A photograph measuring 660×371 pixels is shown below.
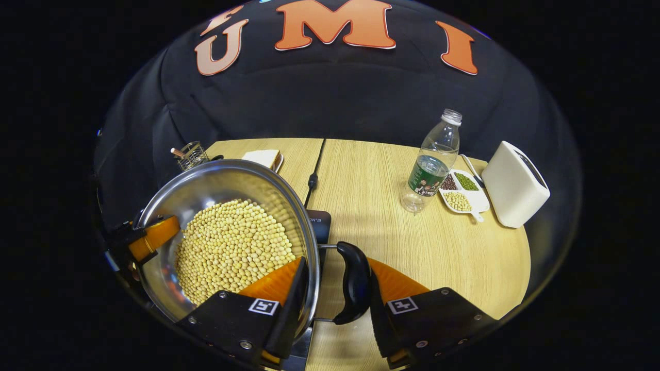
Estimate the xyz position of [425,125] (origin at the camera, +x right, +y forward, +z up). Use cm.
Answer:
(32.4, 45.7, 24.6)

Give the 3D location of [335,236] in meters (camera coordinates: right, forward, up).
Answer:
(0.008, 0.265, -0.090)

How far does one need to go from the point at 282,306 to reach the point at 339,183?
0.31 metres

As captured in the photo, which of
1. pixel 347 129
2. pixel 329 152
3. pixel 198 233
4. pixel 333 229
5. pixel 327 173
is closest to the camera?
pixel 198 233

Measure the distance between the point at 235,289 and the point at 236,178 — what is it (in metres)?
0.15

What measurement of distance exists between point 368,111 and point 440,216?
0.41m

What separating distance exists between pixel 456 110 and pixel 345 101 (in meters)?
0.39

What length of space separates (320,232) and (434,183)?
0.641ft

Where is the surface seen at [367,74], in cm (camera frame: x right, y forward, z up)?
(10.7, 35.9, 37.9)

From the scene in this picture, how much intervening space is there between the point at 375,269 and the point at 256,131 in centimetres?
61.5

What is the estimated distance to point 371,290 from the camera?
0.296ft

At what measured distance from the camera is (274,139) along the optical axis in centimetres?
52.7

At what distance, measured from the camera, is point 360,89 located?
40.6 cm

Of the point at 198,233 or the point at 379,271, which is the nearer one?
the point at 379,271

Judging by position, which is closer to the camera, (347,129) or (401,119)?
(401,119)

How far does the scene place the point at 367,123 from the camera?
19.70 inches

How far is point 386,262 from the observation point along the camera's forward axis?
0.741 feet

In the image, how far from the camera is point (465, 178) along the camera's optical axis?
0.34 metres

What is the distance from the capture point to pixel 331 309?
17.1 centimetres

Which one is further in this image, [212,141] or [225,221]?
[212,141]

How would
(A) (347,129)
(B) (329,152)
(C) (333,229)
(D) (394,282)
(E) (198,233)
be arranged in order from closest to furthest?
(D) (394,282) < (E) (198,233) < (C) (333,229) < (B) (329,152) < (A) (347,129)

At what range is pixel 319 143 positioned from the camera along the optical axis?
1.610 ft

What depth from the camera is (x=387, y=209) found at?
0.994 feet
